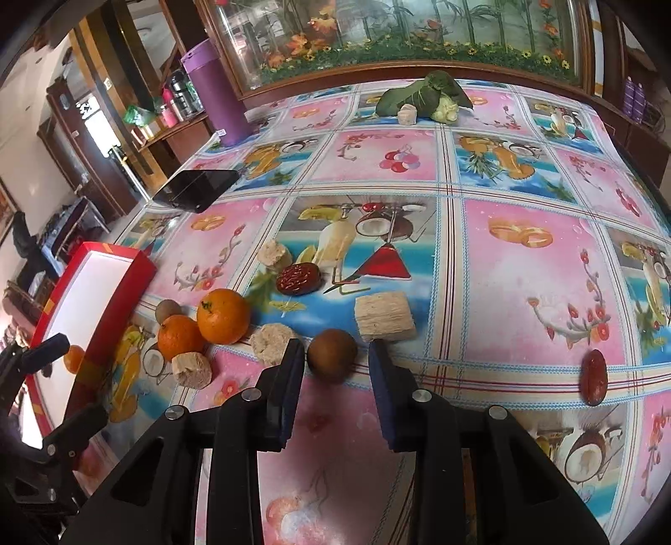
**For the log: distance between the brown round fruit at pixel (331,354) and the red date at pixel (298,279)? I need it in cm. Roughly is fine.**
Roughly 6 cm

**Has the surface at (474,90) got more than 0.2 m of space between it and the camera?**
Yep

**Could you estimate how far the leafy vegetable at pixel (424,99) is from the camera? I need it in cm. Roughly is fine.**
Roughly 26 cm

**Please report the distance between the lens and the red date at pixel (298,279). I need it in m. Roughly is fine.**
Roughly 0.15 m

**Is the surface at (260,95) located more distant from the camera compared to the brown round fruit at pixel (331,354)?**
Yep

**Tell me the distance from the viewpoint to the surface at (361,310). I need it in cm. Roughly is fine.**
Roughly 12 cm

